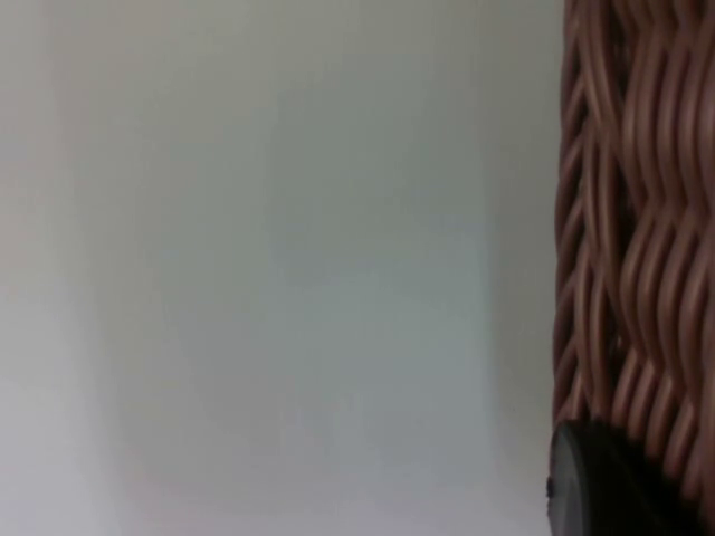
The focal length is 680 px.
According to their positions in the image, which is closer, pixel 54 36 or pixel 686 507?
pixel 686 507

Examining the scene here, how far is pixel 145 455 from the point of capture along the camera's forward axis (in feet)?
0.736

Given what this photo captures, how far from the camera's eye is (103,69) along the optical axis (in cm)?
20.1

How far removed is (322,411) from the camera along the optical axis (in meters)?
0.243

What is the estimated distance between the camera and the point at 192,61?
0.209m

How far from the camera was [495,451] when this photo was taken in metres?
0.275

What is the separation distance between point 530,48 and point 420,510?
17.8 cm

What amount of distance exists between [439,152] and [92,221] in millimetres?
117

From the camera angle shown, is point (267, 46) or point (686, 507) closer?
point (686, 507)

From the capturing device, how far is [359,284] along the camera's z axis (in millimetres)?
239

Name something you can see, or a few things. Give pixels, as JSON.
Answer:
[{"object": "basket", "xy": [638, 225]}]

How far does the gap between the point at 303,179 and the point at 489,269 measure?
0.263ft

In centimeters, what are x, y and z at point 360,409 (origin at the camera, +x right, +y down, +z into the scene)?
(-0.1, 4.7, 24.8)

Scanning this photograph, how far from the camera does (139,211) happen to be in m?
0.210

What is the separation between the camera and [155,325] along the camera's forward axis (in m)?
0.218

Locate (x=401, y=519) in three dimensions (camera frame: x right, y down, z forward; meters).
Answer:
(0.015, 0.092, 0.263)

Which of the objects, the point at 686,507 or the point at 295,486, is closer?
the point at 686,507

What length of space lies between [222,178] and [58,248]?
53mm
